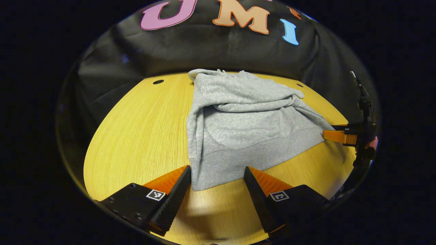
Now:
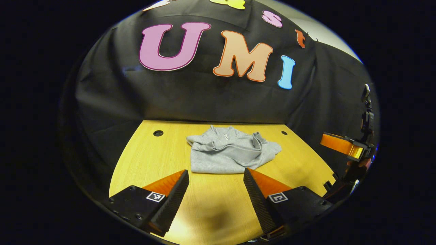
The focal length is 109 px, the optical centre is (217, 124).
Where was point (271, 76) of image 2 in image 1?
[275, 31]
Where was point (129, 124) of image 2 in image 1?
[129, 84]
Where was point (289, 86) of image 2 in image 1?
[296, 43]
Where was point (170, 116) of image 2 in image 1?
[171, 69]
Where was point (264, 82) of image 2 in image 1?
[268, 35]
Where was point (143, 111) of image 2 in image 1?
[144, 69]
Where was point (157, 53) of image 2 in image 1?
[157, 18]
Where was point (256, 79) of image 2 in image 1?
[259, 31]
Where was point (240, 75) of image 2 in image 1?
[242, 25]
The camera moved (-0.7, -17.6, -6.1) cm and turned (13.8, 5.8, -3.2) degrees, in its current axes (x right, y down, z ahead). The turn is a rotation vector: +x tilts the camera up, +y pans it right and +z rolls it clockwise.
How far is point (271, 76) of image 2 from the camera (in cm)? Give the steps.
In image 1: (275, 31)
Lens distortion: too large to triangulate
Depth ≈ 54.8 cm
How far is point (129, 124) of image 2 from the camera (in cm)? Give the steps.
In image 1: (129, 84)
Lens distortion: too large to triangulate
Depth ≈ 47.2 cm
